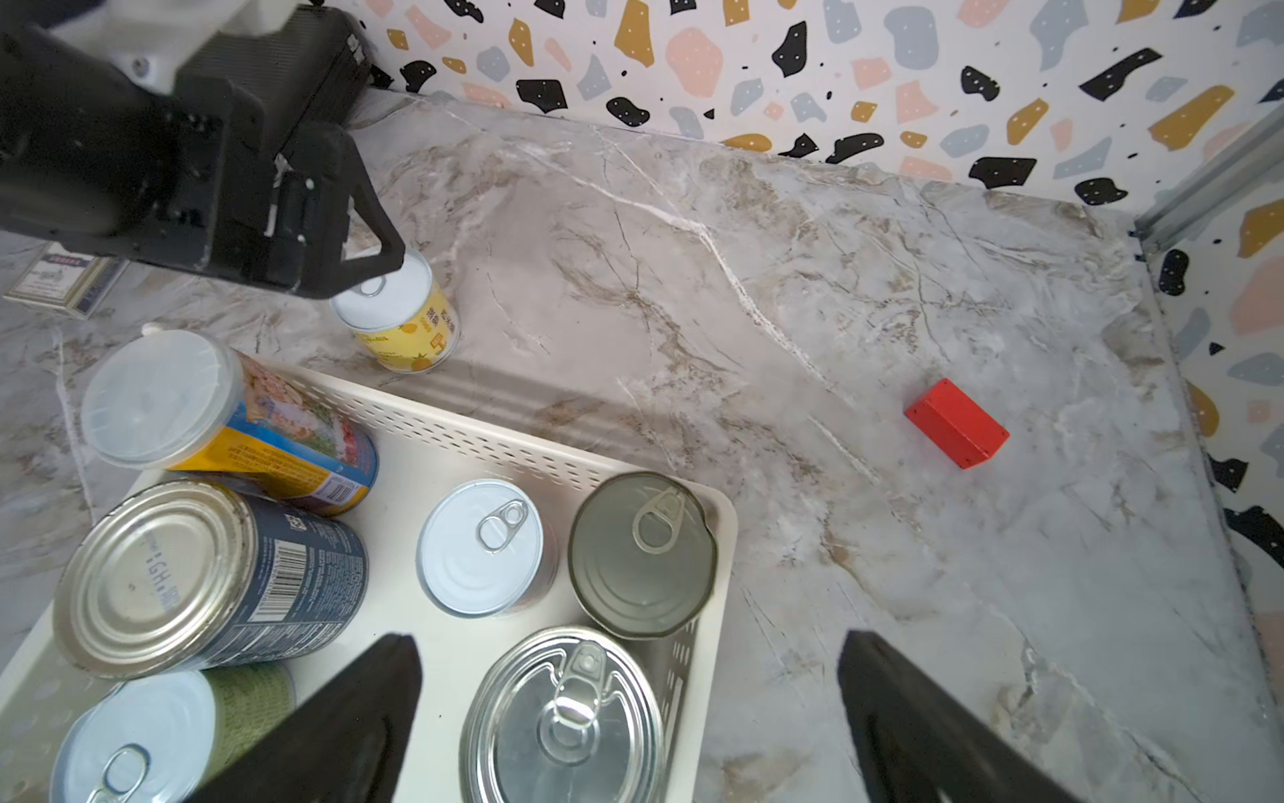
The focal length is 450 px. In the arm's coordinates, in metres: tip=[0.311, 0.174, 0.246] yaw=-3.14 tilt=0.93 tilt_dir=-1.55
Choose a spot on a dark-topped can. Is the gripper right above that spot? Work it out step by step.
Dark-topped can: pixel (643, 553)
Going straight down, the gripper lands at: (642, 648)
Offset right in the picture ≈ 0.000 m
Offset up in the picture ≈ 0.039 m
Picture right, in the arm's axes = (cos(yaw), sin(yaw)) = (cos(-3.14), sin(-3.14)) = (-1.000, -0.002)
Picture up, in the arm's axes = (-sin(yaw), cos(yaw)) = (0.002, -1.000)
Move = offset right × picture right + offset up × picture up = 0.000 × (-1.000, -0.002) + 0.039 × (0.002, -1.000) = (0.000, -0.039) m
Goal = tip + move = (0.311, 0.174) + (0.000, -0.039) = (0.311, 0.135) m
Distance to move = √(0.000² + (-0.039)²) = 0.039 m
Lined up (within 0.02 m)? 0.039 ≥ 0.02, so no
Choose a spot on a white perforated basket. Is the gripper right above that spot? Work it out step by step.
White perforated basket: pixel (716, 557)
Going straight down, the gripper lands at: (642, 648)
Offset right in the picture ≈ 0.036 m
Offset up in the picture ≈ 0.038 m
Picture right, in the arm's axes = (cos(yaw), sin(yaw)) = (cos(-3.14), sin(-3.14)) = (-1.000, -0.002)
Picture up, in the arm's axes = (-sin(yaw), cos(yaw)) = (0.002, -1.000)
Move = offset right × picture right + offset up × picture up = 0.036 × (-1.000, -0.002) + 0.038 × (0.002, -1.000) = (-0.036, -0.038) m
Goal = tip + move = (0.311, 0.174) + (-0.036, -0.038) = (0.275, 0.136) m
Distance to move = √((-0.036)² + (-0.038)²) = 0.052 m
Lined up (within 0.02 m)? 0.052 ≥ 0.02, so no
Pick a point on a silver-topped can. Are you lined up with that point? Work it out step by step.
Silver-topped can: pixel (563, 717)
Going straight down, the gripper lands at: (642, 648)
Offset right in the picture ≈ -0.034 m
Offset up in the picture ≈ -0.025 m
Picture right, in the arm's axes = (cos(yaw), sin(yaw)) = (cos(-3.14), sin(-3.14)) = (-1.000, -0.002)
Picture up, in the arm's axes = (-sin(yaw), cos(yaw)) = (0.002, -1.000)
Move = offset right × picture right + offset up × picture up = -0.034 × (-1.000, -0.002) + (-0.025) × (0.002, -1.000) = (0.034, 0.025) m
Goal = tip + move = (0.311, 0.174) + (0.034, 0.025) = (0.345, 0.199) m
Distance to move = √(0.034² + 0.025²) = 0.042 m
Lined up (within 0.02 m)? 0.042 ≥ 0.02, so no
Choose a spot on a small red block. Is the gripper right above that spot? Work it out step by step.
Small red block: pixel (956, 423)
Going straight down, the gripper lands at: (642, 648)
Offset right in the picture ≈ 0.232 m
Offset up in the picture ≈ 0.140 m
Picture right, in the arm's axes = (cos(yaw), sin(yaw)) = (cos(-3.14), sin(-3.14)) = (-1.000, -0.002)
Picture up, in the arm's axes = (-sin(yaw), cos(yaw)) = (0.002, -1.000)
Move = offset right × picture right + offset up × picture up = 0.232 × (-1.000, -0.002) + 0.140 × (0.002, -1.000) = (-0.232, -0.140) m
Goal = tip + move = (0.311, 0.174) + (-0.232, -0.140) = (0.079, 0.034) m
Distance to move = √((-0.232)² + (-0.140)²) = 0.271 m
Lined up (within 0.02 m)? 0.271 ≥ 0.02, so no
